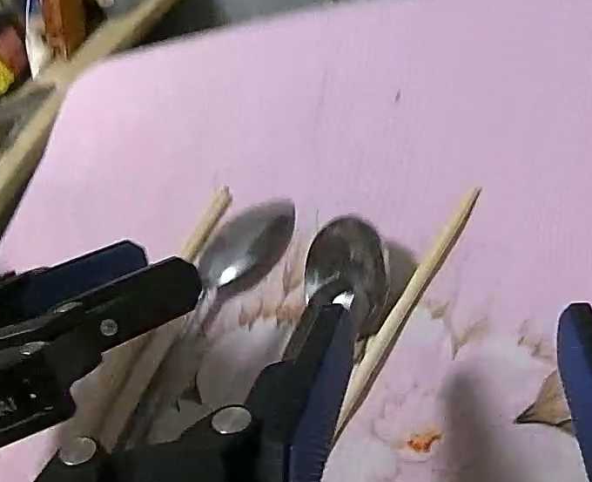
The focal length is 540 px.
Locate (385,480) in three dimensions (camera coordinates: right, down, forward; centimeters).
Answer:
(2.3, 7.2, 14.9)

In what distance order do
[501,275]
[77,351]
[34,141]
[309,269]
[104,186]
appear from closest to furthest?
1. [77,351]
2. [501,275]
3. [309,269]
4. [104,186]
5. [34,141]

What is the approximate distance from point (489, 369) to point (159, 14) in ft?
2.05

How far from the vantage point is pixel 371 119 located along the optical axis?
0.799 ft

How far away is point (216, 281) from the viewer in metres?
0.24

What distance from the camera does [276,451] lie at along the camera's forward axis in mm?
82

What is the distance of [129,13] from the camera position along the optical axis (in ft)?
2.15

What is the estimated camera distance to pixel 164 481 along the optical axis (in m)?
0.08

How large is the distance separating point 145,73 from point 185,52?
0.04 m

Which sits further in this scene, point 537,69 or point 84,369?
point 537,69

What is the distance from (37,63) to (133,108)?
1.717ft

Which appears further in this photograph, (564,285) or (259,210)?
(259,210)

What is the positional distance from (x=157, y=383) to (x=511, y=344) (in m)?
0.15

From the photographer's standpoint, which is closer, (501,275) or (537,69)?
(501,275)

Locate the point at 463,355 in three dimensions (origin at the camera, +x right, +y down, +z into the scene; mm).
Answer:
(51, 37, 160)

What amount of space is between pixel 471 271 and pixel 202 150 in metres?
0.19

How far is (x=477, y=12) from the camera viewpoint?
23.6cm

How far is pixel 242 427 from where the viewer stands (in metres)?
0.09

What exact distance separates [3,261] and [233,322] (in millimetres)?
250

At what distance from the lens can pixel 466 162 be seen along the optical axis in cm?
20.1

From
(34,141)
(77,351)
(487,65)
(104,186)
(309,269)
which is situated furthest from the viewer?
(34,141)

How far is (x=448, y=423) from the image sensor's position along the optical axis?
14.9 cm

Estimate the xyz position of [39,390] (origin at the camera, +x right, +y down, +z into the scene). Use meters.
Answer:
(-0.066, 0.037, 0.119)
